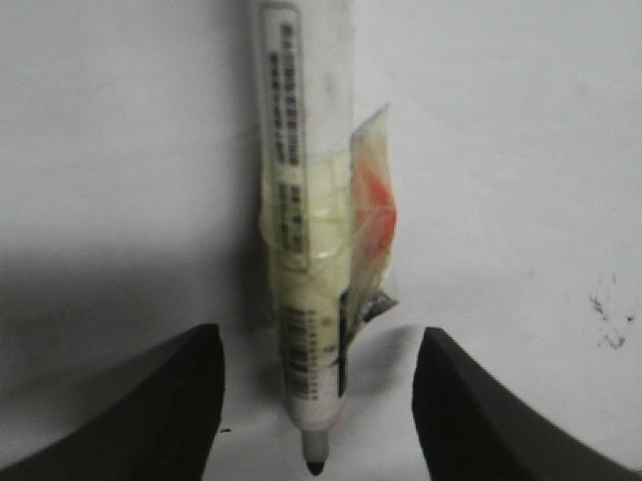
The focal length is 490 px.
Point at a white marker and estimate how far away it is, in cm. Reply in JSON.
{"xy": [302, 35], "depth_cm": 7.2}
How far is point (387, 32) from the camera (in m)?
0.096
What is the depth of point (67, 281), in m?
0.109
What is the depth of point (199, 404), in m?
0.092
